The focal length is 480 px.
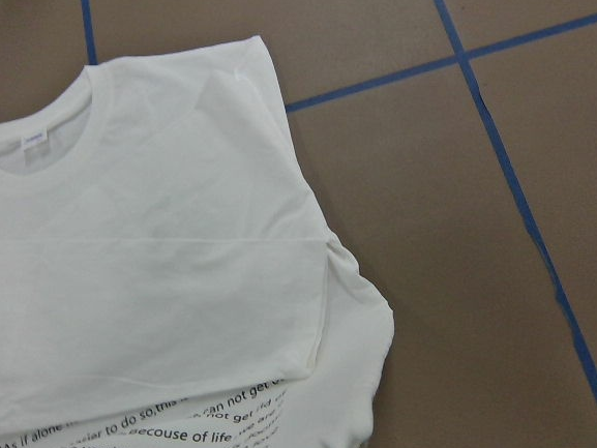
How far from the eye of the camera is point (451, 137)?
47.5 centimetres

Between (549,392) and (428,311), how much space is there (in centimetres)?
11.6

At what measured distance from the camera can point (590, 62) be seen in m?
0.478

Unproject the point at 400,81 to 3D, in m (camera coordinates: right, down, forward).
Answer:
(0.107, -0.149, 0.501)

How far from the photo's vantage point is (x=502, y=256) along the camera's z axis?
435 millimetres

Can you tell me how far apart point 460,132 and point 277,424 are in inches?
12.76

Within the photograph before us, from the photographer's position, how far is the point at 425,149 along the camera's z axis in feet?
1.560

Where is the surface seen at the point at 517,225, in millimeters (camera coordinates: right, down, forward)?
(202, 1, 441)

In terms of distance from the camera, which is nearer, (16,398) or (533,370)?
(533,370)

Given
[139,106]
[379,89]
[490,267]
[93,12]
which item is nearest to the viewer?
[490,267]

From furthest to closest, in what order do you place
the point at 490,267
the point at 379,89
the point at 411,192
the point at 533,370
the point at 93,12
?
the point at 93,12
the point at 379,89
the point at 411,192
the point at 490,267
the point at 533,370

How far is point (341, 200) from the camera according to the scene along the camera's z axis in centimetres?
47.3

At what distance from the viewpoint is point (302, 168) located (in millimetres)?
489

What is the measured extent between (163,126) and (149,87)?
0.056 metres

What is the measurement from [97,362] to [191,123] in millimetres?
260

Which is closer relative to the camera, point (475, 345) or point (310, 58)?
point (475, 345)

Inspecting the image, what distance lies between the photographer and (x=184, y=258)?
1.545 ft

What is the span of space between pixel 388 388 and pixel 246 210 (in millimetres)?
212

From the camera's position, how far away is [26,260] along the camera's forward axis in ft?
1.632

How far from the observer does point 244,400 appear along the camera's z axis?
0.428m

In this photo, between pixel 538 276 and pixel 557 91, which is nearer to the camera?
pixel 538 276

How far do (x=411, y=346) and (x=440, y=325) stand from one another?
0.032 metres

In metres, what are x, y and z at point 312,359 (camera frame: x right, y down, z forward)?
(0.013, 0.122, 0.429)
